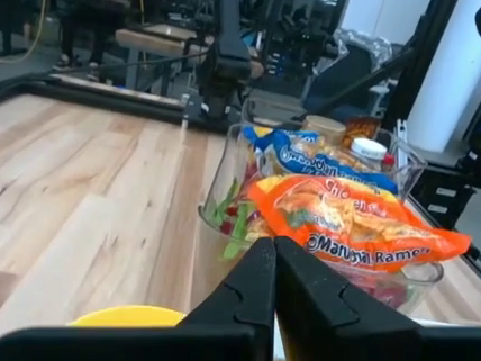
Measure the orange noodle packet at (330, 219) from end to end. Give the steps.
Real span: about 16.2 cm
Endpoints: (249, 197), (456, 255)
Apparent span = sqrt((456 - 249)^2 + (255 - 197)^2) = 215 px
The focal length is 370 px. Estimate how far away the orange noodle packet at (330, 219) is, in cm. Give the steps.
Depth = focal length * real span / apparent span = 370 * 16.2 / 215 = 27.9 cm
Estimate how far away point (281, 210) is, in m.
0.28
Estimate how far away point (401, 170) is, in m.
0.48
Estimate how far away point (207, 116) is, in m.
0.74
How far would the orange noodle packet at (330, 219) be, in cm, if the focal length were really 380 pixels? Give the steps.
Depth = focal length * real span / apparent span = 380 * 16.2 / 215 = 28.6 cm
